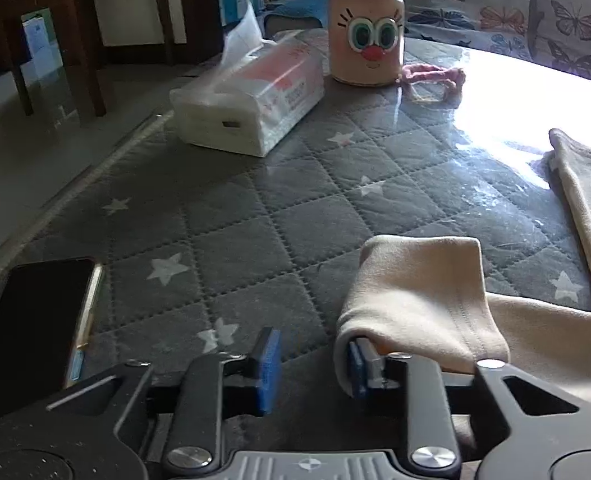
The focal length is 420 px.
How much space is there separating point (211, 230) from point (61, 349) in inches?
4.83

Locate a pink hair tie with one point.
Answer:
[431,79]

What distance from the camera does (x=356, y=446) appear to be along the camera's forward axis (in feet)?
0.530

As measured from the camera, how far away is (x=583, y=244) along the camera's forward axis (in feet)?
0.757

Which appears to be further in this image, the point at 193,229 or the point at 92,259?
the point at 193,229

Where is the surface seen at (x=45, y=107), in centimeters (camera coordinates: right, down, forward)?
(-168.9, -88.4, 234.1)

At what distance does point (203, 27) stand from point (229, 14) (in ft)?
2.343

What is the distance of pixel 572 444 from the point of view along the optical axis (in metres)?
0.054

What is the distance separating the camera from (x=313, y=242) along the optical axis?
254 mm

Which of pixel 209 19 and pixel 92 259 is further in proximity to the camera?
pixel 209 19

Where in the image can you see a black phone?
(27, 331)

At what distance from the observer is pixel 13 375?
0.178 m

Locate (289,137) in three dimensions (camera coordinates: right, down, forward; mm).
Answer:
(-5, -87, 347)

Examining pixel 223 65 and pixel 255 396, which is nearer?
pixel 255 396

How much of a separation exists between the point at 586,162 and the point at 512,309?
8.40 inches

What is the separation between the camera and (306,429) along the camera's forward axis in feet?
0.556

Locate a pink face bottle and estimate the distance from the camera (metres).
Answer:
(366,17), 0.366 metres

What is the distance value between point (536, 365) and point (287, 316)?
0.421ft

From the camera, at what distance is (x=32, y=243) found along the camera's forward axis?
0.271m

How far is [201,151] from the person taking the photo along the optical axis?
0.342 meters

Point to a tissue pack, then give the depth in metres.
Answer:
(247, 106), 0.296 metres
